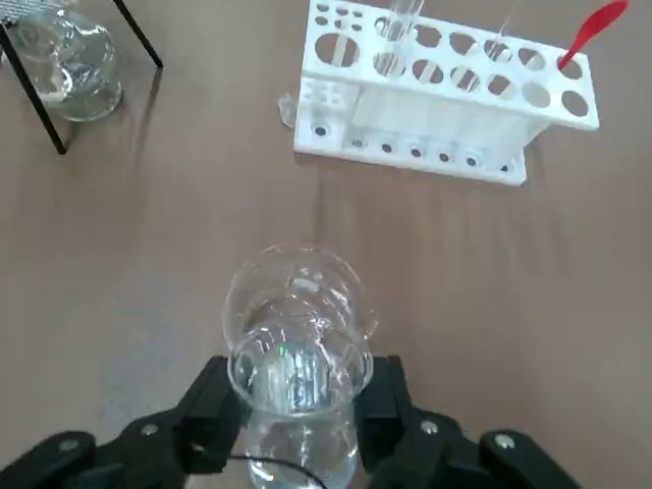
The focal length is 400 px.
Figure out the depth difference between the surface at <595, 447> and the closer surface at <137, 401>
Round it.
4 cm.

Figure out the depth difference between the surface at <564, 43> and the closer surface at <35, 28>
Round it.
20 cm.

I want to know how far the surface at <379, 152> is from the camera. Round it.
36 cm.

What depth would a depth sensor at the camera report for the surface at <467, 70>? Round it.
28 cm.

